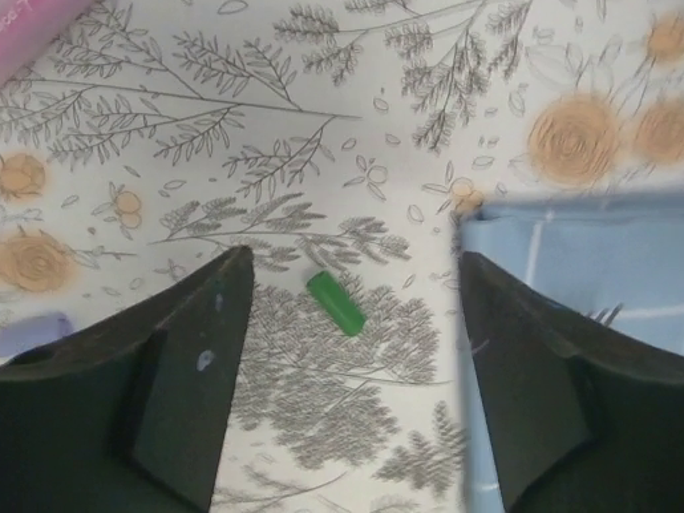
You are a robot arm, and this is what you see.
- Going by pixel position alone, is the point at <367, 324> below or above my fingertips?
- below
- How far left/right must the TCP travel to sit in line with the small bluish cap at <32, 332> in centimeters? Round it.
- left by 15 centimeters
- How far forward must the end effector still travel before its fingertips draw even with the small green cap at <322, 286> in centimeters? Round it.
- 3 centimeters
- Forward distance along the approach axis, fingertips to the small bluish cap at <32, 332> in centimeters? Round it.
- 2 centimeters
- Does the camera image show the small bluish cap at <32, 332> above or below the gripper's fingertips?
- below
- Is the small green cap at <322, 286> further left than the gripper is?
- yes
